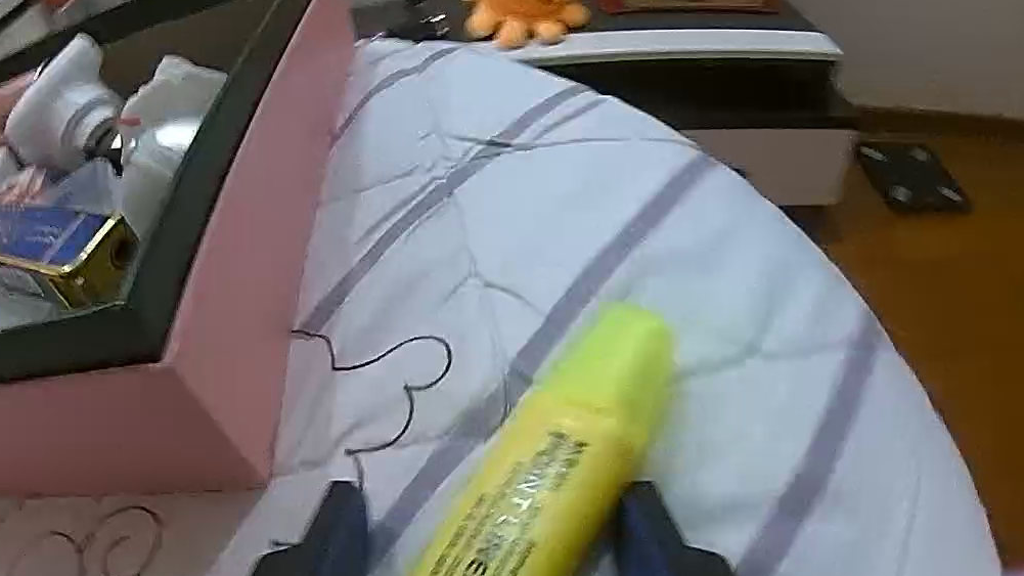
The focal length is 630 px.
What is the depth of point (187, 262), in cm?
11.3
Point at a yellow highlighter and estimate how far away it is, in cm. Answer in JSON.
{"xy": [526, 518], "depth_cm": 10.4}
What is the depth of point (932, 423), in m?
0.121
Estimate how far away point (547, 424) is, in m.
0.113
